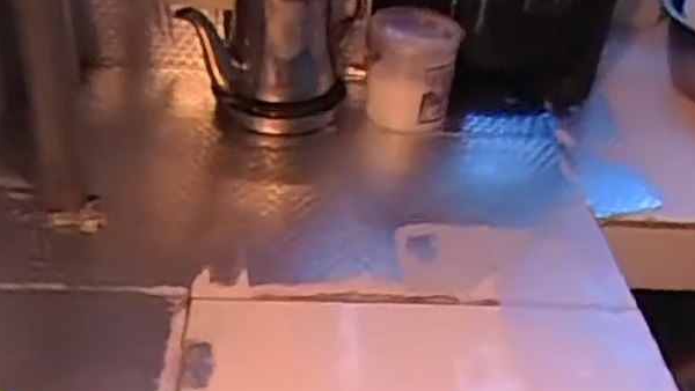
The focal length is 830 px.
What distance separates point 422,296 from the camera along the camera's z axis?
0.61 metres

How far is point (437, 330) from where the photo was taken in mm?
582

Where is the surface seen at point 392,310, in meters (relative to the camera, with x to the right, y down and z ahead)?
(0.032, 0.082, 0.593)

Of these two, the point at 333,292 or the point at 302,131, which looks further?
the point at 302,131

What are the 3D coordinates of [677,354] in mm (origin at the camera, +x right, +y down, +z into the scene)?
(387, 187, 969)

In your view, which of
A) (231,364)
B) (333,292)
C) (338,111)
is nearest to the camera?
(231,364)

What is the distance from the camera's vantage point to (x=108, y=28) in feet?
2.76

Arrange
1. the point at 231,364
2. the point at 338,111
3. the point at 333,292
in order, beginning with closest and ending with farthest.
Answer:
the point at 231,364, the point at 333,292, the point at 338,111

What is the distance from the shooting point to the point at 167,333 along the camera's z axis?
0.57 metres

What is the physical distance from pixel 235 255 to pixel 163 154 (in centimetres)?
12.7

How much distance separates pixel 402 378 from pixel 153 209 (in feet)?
0.81

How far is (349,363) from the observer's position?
0.55 m

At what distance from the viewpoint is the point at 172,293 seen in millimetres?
579

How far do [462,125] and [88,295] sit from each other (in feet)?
1.32

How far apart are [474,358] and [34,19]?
0.46m

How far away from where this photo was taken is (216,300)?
58.3 cm

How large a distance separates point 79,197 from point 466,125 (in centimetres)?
37.3

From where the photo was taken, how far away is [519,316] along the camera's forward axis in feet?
1.97

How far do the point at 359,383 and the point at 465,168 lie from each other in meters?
0.34

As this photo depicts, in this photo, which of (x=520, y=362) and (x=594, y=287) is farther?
(x=594, y=287)

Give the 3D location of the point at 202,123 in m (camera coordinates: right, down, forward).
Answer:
(-0.136, -0.068, 0.787)

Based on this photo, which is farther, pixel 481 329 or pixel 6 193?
pixel 6 193

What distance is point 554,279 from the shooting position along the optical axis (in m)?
0.63
